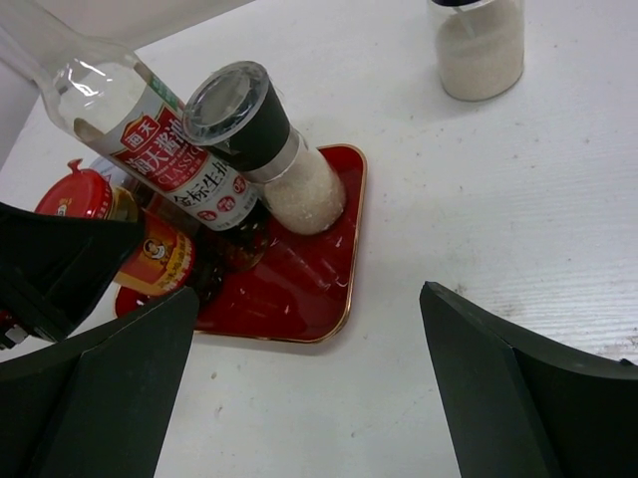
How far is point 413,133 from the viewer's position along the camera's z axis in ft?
1.086

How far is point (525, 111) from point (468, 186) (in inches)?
2.99

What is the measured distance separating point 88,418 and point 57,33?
21.5 centimetres

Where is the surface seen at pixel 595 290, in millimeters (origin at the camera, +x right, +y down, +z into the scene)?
(163, 28, 230)

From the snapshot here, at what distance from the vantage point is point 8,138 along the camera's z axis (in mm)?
733

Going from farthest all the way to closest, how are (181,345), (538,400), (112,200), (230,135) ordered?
(112,200) > (230,135) > (181,345) > (538,400)

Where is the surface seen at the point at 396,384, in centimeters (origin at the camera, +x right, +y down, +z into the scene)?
(4.9, 9.3, 25.4)

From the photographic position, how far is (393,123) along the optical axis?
344mm

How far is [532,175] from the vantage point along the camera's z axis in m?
0.274

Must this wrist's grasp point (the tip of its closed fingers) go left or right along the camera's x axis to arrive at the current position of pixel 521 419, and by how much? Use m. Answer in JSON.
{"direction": "right", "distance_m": 0.044}

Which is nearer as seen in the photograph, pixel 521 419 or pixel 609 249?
pixel 521 419

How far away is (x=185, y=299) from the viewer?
0.137 m

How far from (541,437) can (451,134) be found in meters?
0.283

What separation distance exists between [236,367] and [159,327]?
0.208 meters

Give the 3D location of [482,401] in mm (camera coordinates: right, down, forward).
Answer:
(39, 38, 93)

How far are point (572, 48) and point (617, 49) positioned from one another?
0.029 metres

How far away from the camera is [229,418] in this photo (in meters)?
0.293

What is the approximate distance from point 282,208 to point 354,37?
238 mm

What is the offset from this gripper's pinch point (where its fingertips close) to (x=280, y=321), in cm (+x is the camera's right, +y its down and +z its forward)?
(-2.6, 4.2, 15.8)

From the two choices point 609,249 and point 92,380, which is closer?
point 92,380

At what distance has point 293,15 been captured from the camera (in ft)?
1.571

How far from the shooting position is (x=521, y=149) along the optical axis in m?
0.285

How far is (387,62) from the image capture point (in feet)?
1.243

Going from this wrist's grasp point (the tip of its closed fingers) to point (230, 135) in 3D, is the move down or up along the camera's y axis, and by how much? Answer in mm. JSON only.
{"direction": "up", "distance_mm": 78}

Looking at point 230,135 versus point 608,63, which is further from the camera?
point 608,63

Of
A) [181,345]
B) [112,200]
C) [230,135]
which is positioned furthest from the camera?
[112,200]

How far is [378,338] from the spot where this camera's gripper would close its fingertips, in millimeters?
139
